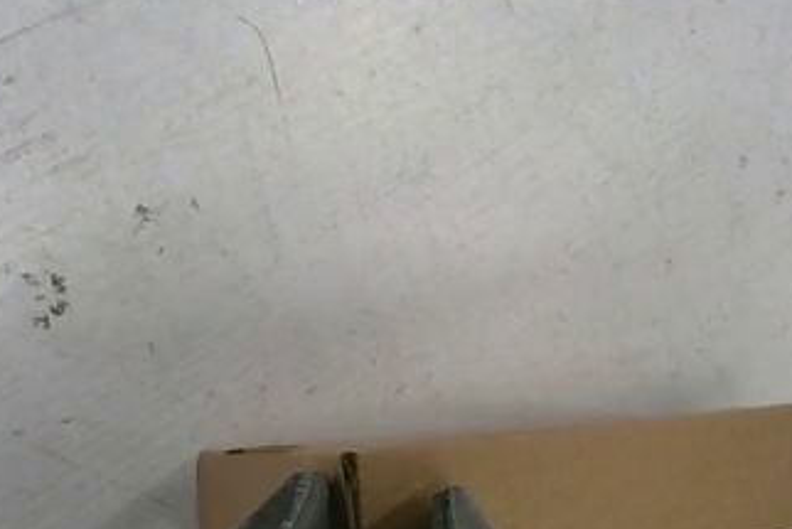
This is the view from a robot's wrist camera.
For the fingertips to be even with the cardboard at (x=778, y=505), the arm must advance 0.018 metres.
Lining my fingers up with the cardboard takes a sideways move of 0.074 metres right.
